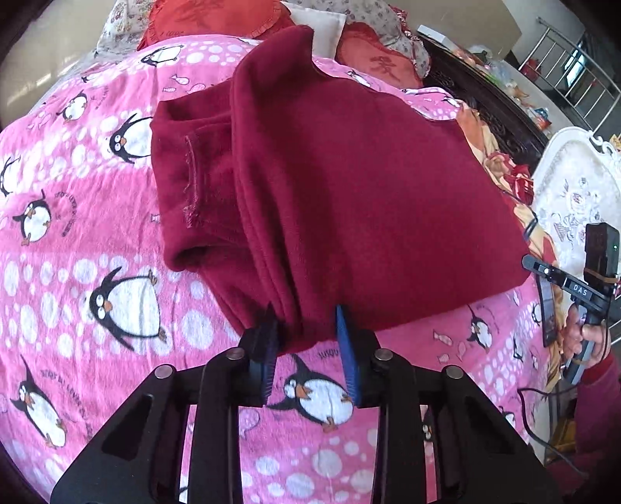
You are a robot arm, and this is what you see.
Q: What's the range from the camera to point (113, 156)? Give it in cm. Roughly is fine. Just the number.
A: 14
Q: Does point (394, 406) or point (263, 228) sit farther from the camera?
A: point (263, 228)
Q: distance from point (113, 156) to point (263, 228)? Give it in cm. Roughly is fine. Just the number.
A: 16
Q: please estimate depth for point (221, 378)
Give it in cm. Roughly is fine. Just the number.
A: 6
Q: Give me the range from the camera to point (186, 208). Give it in cm. Roughly is fine. Just the number.
A: 12
Q: What is the distance between the camera and point (226, 181)? Give it in cm. Roughly is fine. Just the number.
A: 13
Q: From the camera's point of view, is point (369, 294) more than 6 cm away? (yes/no)
A: yes
